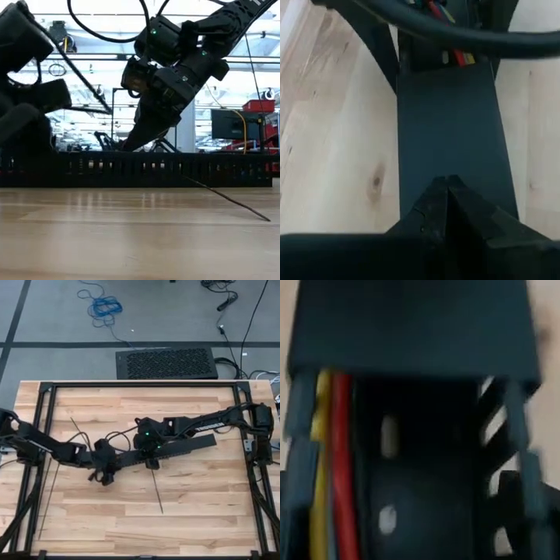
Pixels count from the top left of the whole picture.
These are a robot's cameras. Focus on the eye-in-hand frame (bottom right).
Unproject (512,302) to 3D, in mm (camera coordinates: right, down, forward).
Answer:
(21, -28, 95)

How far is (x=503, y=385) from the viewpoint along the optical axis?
0.09m

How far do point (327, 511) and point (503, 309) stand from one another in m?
0.06

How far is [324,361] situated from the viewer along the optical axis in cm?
8.3

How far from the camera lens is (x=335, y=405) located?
0.322ft

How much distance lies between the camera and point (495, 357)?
0.292ft

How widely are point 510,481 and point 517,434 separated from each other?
0.64 inches

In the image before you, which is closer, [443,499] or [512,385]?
[512,385]

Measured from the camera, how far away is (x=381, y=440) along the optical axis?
0.12m

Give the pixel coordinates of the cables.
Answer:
(334, 466)

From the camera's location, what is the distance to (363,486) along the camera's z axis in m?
0.11

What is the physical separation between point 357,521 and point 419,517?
1.9cm

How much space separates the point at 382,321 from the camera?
0.09 metres

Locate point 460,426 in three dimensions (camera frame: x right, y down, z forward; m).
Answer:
(0.012, 0.002, 0.120)

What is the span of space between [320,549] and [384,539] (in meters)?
0.03

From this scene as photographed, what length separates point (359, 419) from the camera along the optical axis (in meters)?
0.11

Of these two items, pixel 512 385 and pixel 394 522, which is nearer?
pixel 512 385
